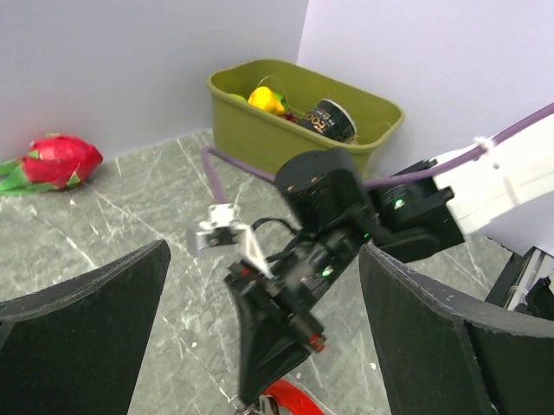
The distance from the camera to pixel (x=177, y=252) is 55.7 cm.
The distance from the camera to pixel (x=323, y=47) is 86.1 cm.
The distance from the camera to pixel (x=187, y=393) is 40.2 cm.
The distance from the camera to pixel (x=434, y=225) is 29.2 cm.
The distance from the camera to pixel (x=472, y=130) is 69.8 cm.
